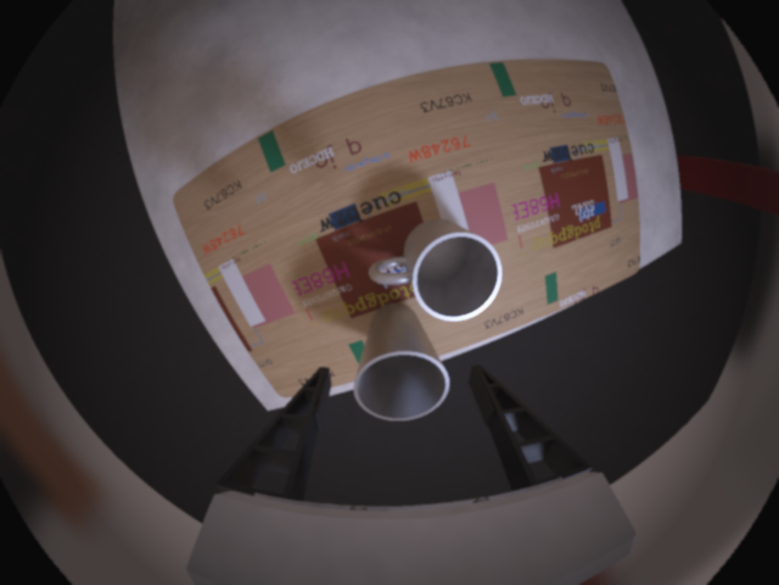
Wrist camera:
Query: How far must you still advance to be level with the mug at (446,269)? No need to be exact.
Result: Measured along the approach axis, the fingertips are short of the mug at (446,269) by 17 cm.
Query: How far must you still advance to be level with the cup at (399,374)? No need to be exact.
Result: Measured along the approach axis, the fingertips are short of the cup at (399,374) by 12 cm.
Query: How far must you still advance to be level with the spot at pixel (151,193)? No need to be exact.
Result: Measured along the approach axis, the fingertips are short of the spot at pixel (151,193) by 16 cm.
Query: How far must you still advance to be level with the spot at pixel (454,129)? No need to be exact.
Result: Measured along the approach axis, the fingertips are short of the spot at pixel (454,129) by 17 cm.
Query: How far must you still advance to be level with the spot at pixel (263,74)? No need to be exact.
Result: Measured along the approach axis, the fingertips are short of the spot at pixel (263,74) by 16 cm.
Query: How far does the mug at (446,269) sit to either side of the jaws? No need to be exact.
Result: The left-right offset of the mug at (446,269) with respect to the end effector is 6 cm right.
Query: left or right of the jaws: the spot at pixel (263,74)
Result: Relative to my fingers, the spot at pixel (263,74) is on my left.
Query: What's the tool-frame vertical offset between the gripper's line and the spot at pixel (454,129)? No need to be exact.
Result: The vertical component of the spot at pixel (454,129)'s offset from the gripper axis, in the wrist image, is 17 cm up.
